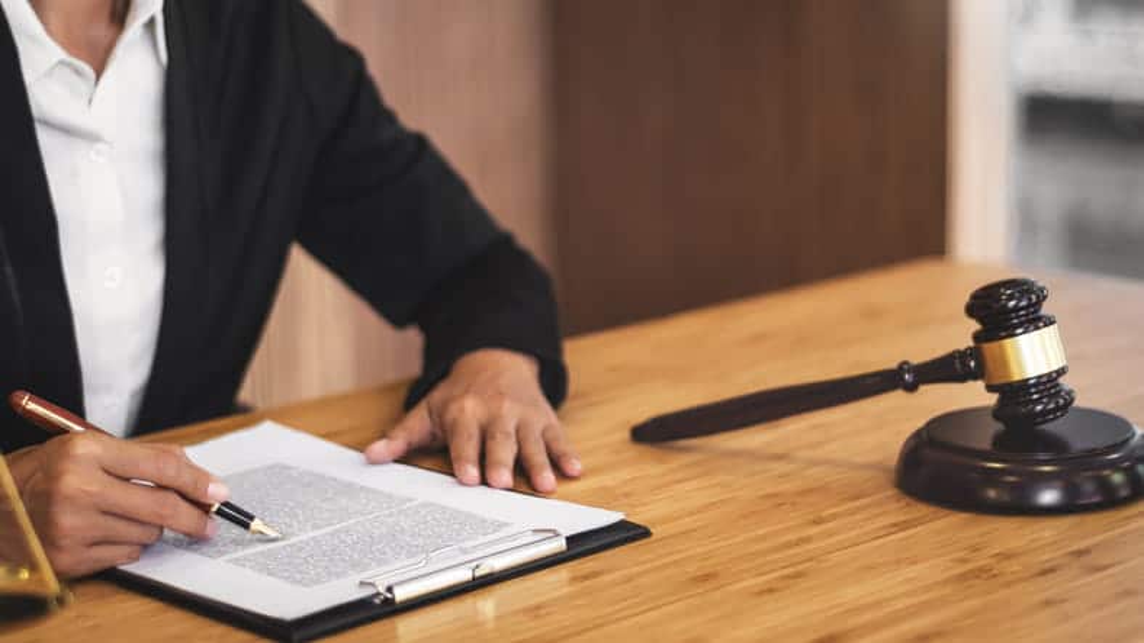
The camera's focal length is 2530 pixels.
Question: What length does the fountain pen at pixel x=74, y=423 have? Say it as you would aloud.
Answer: fifteen centimetres

Question: Depth estimate for the document, please. Say it as you would aloud.
Answer: one hundred twenty-one centimetres

Question: Give me the longest visible dimension of the sound block. Say it as you would aloud.
Answer: twelve centimetres

Question: I need to know which is nearer the camera, the gavel handle or the clipboard clip.
Answer: the clipboard clip

